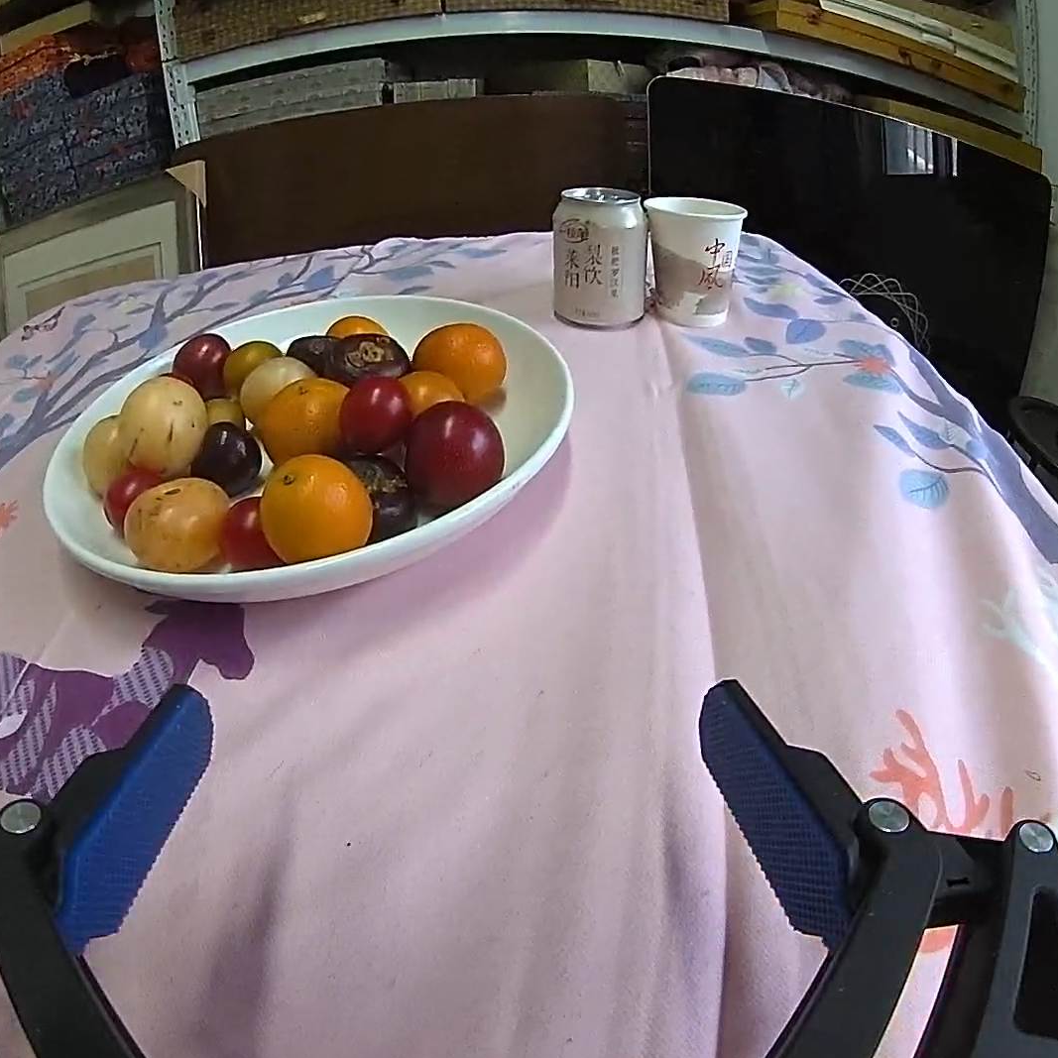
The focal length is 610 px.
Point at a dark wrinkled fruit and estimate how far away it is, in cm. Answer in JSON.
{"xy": [357, 357], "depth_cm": 27.8}
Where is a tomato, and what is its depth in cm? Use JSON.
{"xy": [374, 415], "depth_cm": 23.1}
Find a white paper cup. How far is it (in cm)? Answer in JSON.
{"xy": [693, 231], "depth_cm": 34.6}
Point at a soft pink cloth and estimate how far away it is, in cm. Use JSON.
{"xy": [456, 876], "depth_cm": 14.0}
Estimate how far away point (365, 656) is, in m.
0.202
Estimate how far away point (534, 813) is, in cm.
15.3
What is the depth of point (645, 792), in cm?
15.2
